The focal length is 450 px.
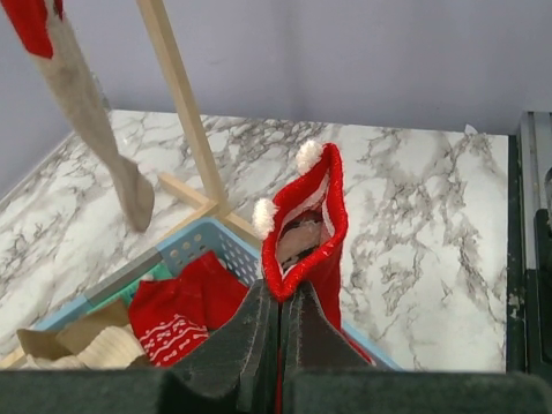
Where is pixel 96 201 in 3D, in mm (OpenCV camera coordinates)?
(-260, -8, 676)

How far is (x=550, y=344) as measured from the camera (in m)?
0.394

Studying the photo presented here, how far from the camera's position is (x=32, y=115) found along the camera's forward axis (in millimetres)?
774

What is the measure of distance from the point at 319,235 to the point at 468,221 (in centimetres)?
42.4

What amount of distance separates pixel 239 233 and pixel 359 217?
151 mm

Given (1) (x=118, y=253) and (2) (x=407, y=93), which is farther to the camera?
(2) (x=407, y=93)

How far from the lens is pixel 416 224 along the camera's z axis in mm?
541

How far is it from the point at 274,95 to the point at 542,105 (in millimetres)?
415

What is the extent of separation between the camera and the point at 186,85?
0.461 metres

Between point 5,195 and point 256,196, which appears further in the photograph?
point 5,195

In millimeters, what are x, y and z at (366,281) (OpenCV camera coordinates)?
(100, 83, 492)

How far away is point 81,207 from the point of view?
0.673 metres

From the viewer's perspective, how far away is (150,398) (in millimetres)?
36

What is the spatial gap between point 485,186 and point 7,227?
66.1cm

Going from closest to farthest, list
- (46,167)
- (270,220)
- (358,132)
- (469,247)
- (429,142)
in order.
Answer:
(270,220), (469,247), (429,142), (358,132), (46,167)

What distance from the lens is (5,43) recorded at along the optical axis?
28.19 inches

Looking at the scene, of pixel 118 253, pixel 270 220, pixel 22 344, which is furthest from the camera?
pixel 118 253

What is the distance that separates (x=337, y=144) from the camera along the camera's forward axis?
2.237 feet

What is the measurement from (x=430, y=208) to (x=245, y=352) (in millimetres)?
512

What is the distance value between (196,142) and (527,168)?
1.390ft

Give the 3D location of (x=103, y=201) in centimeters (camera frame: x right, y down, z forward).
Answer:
(-24.9, -0.8, 67.4)

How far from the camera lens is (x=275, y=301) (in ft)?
0.396
